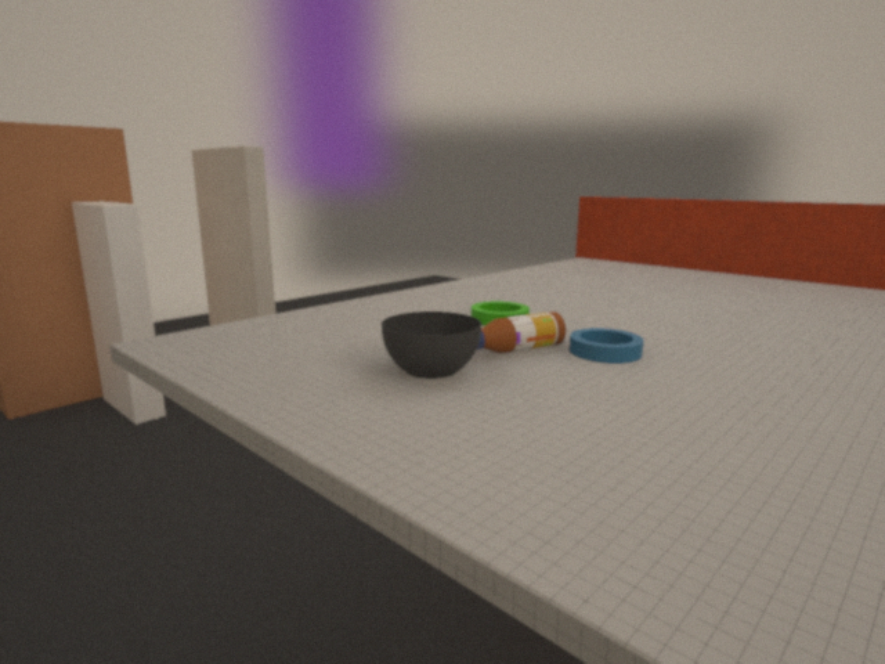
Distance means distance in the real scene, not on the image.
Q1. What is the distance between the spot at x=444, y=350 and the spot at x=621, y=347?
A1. approximately 26.3 cm

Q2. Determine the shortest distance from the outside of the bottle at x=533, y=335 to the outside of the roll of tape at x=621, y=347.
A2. approximately 0.7 cm

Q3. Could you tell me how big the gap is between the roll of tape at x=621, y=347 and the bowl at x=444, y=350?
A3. approximately 15.3 cm

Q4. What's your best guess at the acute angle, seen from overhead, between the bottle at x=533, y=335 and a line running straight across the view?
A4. approximately 27 deg

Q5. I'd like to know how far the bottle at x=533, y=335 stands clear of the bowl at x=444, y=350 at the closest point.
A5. approximately 1.5 cm

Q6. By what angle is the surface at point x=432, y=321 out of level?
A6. approximately 83 deg

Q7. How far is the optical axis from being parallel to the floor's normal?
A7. approximately 75 deg

